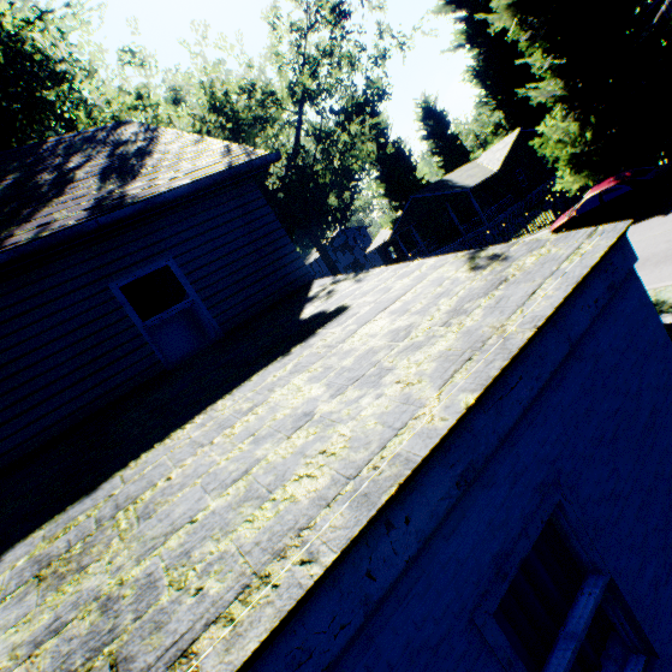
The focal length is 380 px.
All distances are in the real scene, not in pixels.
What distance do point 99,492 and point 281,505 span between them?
6.66 ft

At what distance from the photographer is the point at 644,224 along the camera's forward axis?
44.3ft

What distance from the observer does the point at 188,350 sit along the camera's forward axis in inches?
620

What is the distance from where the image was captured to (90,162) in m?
8.09

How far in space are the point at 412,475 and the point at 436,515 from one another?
278mm

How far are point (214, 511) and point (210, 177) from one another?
574 cm

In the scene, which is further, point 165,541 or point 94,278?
point 94,278

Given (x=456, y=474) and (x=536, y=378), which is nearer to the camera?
(x=456, y=474)

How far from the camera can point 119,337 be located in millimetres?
5871

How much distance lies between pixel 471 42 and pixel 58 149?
45.0 meters

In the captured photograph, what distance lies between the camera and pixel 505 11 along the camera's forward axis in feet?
55.2

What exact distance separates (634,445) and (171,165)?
26.5ft

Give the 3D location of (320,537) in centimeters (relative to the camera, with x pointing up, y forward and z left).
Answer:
(-86, 167, 6)

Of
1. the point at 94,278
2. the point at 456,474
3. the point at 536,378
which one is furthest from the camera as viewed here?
the point at 94,278

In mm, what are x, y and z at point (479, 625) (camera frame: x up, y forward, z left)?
(-1470, 1992, -731)

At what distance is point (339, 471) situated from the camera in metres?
2.00

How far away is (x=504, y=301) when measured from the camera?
289 centimetres

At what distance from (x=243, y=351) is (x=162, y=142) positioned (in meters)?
6.53

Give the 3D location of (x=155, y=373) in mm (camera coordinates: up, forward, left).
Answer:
(-562, 6027, 2773)

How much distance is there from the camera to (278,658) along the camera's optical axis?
4.90ft

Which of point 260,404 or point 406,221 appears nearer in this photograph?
point 260,404

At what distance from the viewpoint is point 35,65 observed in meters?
15.5

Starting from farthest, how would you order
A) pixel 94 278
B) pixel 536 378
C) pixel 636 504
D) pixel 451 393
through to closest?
1. pixel 94 278
2. pixel 636 504
3. pixel 536 378
4. pixel 451 393
